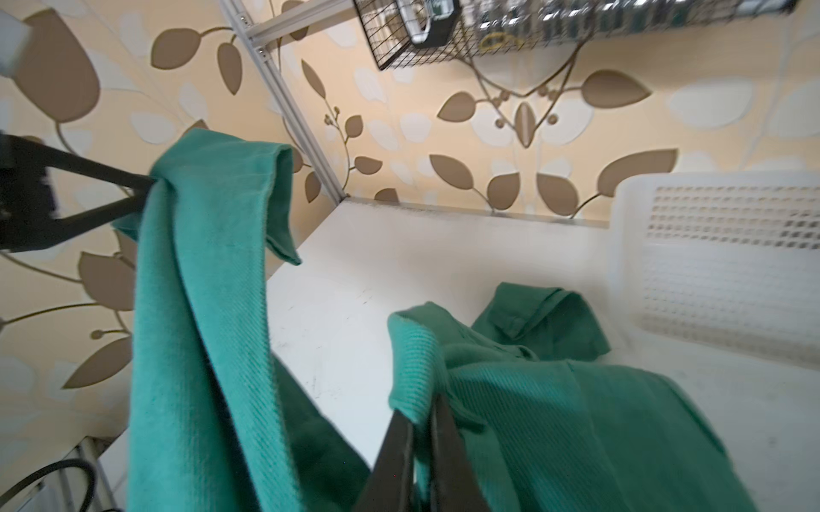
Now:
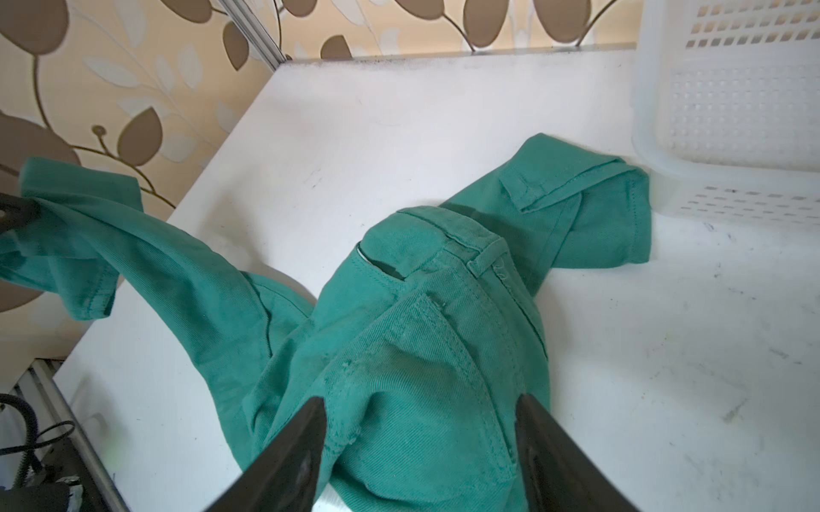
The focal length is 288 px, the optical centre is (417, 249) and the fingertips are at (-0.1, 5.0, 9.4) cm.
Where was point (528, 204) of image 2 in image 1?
[518, 331]
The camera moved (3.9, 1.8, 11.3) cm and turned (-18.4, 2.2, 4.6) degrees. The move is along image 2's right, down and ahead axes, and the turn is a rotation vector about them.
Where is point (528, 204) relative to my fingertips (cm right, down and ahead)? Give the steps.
Match in image 1: (518, 331)
Lens distortion: small, but non-square pixels can throw off triangulation
Depth by eye ≈ 30.4 cm
Right of the camera ≈ 11.7 cm
Down from the camera ≈ -4.4 cm
Offset = (right, down, depth) - fingertips = (11.7, -4.4, 30.4) - (-0.1, 5.0, 9.4) = (11.8, -9.4, 21.0) cm
Between the fingers? no
